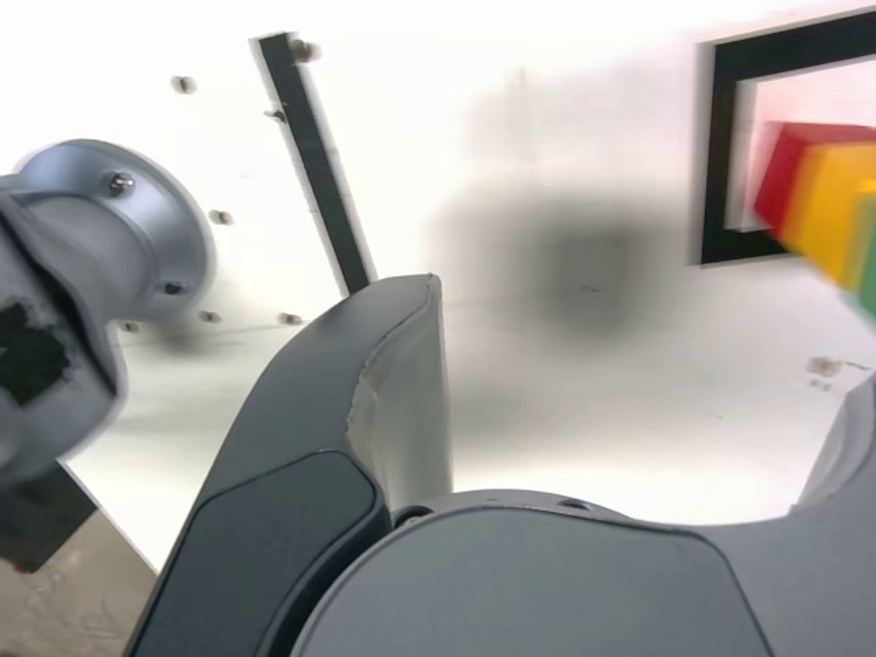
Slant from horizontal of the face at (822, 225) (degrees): 87
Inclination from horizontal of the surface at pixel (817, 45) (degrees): 0
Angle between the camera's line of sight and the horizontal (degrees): 55
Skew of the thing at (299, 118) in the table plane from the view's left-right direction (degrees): 76
